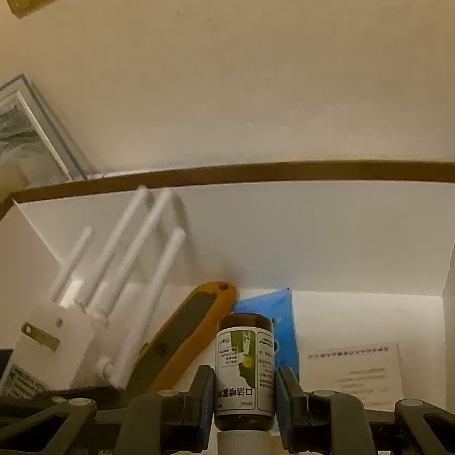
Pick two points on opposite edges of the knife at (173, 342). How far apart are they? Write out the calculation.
Actual size ~ 3.3 cm
Opposite edges: (159, 330), (193, 359)
Size in the image = sqrt((193 - 159)**2 + (359 - 330)**2) = 45 px
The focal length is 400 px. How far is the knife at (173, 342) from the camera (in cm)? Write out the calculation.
Depth = focal length * actual size / size in the image = 400 * 3.3 / 45 = 29.3 cm
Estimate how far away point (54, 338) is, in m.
0.197
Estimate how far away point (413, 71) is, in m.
0.307
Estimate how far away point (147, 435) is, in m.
0.076
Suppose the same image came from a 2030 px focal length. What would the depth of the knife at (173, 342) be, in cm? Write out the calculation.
Depth = focal length * actual size / size in the image = 2030 * 3.3 / 45 = 148.9 cm
